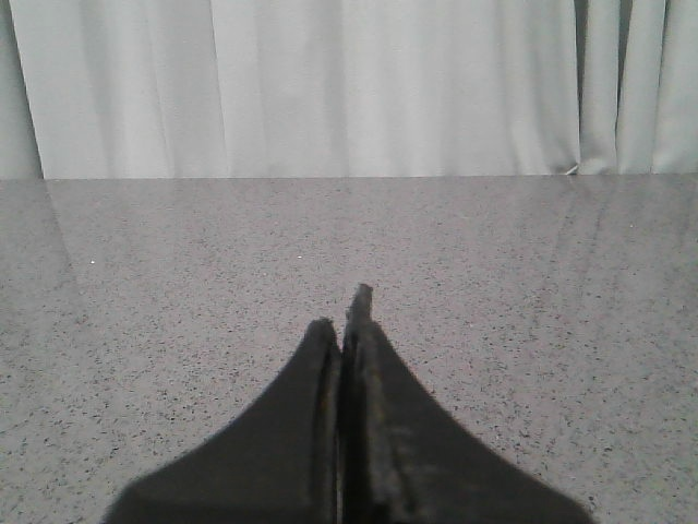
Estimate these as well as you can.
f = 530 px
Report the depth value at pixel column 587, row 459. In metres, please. That's 0.31 metres.
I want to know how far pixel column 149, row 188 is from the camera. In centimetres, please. Maybe 79 centimetres.
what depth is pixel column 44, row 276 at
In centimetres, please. Roughly 54 centimetres from the viewpoint.
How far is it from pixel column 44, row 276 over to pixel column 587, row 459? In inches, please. Just about 20 inches.
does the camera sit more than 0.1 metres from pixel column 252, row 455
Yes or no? No
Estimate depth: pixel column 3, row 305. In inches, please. Depth: 19 inches.
